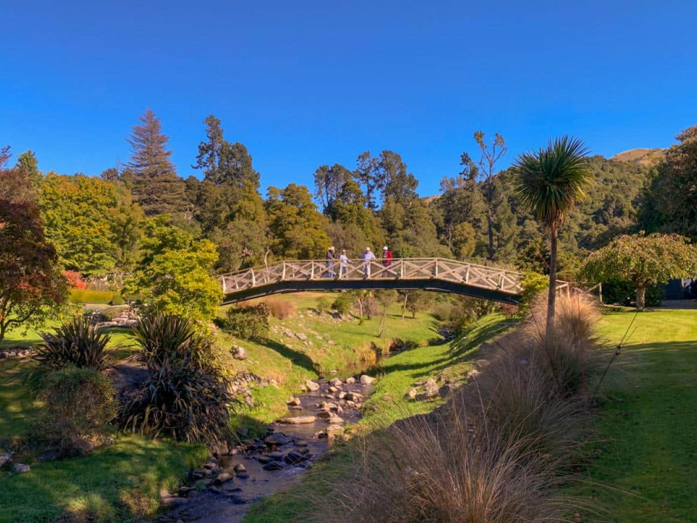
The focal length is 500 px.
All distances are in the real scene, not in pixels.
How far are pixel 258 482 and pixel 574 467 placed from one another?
23.8 ft

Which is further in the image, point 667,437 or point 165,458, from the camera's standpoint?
point 165,458

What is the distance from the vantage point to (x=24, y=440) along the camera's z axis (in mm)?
10132

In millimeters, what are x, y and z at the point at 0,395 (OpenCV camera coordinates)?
(-8842, 3405, 12324)

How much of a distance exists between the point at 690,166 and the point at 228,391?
3197 cm

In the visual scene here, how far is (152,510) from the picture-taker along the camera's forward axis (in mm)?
9600

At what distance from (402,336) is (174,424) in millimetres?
24291

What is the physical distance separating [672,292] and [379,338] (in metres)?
21.6

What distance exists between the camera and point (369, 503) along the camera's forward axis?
4207 mm

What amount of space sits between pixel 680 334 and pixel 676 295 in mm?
24713

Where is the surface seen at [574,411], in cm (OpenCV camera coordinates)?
(326, 216, 726)

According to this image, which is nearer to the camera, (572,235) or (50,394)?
(50,394)

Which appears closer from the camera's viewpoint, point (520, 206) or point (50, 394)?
point (50, 394)

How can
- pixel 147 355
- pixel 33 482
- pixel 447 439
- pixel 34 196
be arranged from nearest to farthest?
1. pixel 447 439
2. pixel 33 482
3. pixel 147 355
4. pixel 34 196

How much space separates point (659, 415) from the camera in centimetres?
814

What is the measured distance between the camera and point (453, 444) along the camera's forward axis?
4.43 metres

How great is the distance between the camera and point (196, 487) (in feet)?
35.3

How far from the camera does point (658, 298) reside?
25706mm

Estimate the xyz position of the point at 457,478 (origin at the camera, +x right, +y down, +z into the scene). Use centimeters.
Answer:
(87, 174, 401)

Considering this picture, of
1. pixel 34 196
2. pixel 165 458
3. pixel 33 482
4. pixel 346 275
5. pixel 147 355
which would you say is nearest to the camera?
pixel 33 482

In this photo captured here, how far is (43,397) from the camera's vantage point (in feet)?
33.6

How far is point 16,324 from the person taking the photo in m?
15.2

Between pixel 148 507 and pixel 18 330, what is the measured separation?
1527cm
